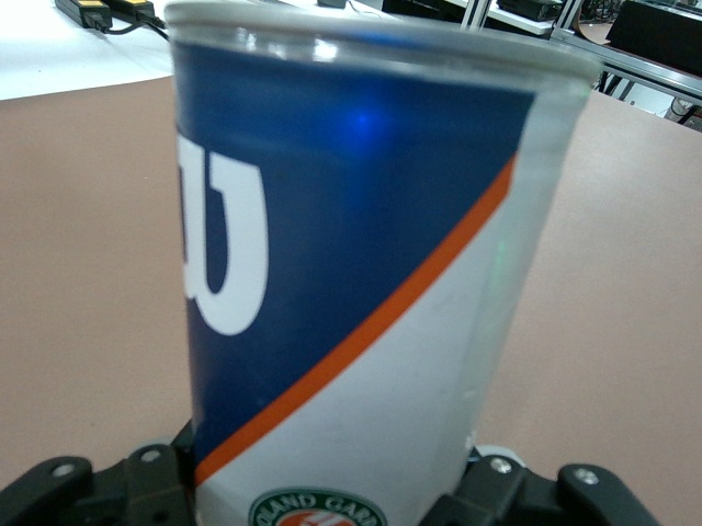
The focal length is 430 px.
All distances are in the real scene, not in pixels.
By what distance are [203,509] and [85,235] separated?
27.6 centimetres

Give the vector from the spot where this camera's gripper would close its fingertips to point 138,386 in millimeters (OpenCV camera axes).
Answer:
(-112, 5, 75)

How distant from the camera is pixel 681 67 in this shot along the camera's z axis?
51.75 inches

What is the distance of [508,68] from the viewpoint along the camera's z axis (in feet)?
0.222

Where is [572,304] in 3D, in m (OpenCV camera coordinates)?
(0.188, 0.031, 0.365)

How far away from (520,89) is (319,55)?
0.109 feet

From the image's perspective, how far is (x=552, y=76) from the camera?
0.230ft

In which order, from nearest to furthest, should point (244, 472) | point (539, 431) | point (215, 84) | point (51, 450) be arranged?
1. point (215, 84)
2. point (244, 472)
3. point (51, 450)
4. point (539, 431)

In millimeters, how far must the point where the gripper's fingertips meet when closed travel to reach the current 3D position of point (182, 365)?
129

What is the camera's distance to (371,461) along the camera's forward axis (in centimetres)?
9.4

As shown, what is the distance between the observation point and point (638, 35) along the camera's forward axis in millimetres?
1350

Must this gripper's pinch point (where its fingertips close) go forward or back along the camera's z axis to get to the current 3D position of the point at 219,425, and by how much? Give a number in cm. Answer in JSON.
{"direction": "back", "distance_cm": 6.6}

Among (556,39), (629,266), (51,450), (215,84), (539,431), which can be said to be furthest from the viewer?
(556,39)

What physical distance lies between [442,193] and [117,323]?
257mm

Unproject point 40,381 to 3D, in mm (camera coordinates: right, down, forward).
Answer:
(-172, 62, 230)

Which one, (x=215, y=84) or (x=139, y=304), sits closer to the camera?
(x=215, y=84)

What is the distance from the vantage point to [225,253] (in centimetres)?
8.1

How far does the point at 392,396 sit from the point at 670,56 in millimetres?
1719

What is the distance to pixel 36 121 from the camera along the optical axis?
0.418 metres

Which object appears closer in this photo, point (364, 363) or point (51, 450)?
point (364, 363)

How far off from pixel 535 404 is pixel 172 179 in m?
0.352

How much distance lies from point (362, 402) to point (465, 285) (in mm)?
32

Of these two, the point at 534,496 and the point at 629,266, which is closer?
the point at 534,496

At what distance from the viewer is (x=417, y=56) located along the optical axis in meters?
0.066

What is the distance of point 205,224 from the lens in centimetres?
8.1

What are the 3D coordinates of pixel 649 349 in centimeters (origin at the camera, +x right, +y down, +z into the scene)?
(23.9, 6.6, 34.1)

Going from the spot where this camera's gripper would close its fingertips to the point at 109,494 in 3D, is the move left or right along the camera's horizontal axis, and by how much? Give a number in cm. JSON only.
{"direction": "left", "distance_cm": 4.9}
